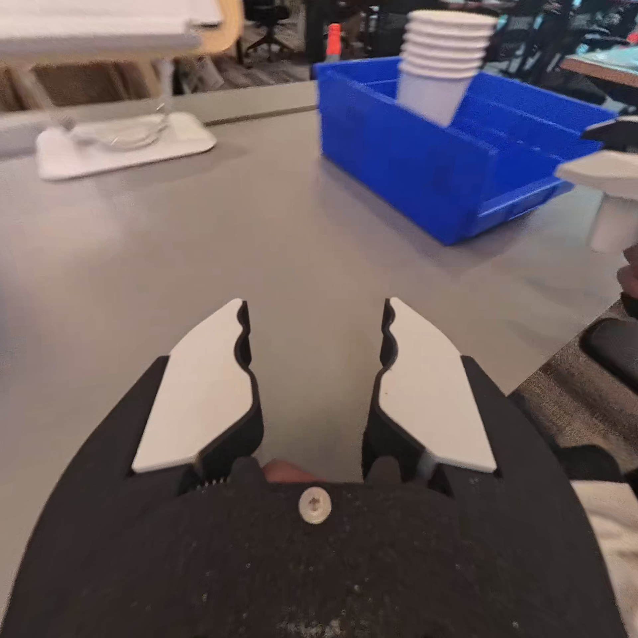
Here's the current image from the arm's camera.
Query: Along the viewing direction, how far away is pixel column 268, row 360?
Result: It's 0.207 m away.
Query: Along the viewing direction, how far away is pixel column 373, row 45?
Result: It's 2.338 m away.
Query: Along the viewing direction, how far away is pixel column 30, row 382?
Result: It's 0.188 m away.
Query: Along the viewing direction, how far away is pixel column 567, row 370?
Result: It's 1.056 m away.
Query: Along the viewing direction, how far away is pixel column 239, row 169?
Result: It's 0.384 m away.
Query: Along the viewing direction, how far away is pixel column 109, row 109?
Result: It's 0.488 m away.
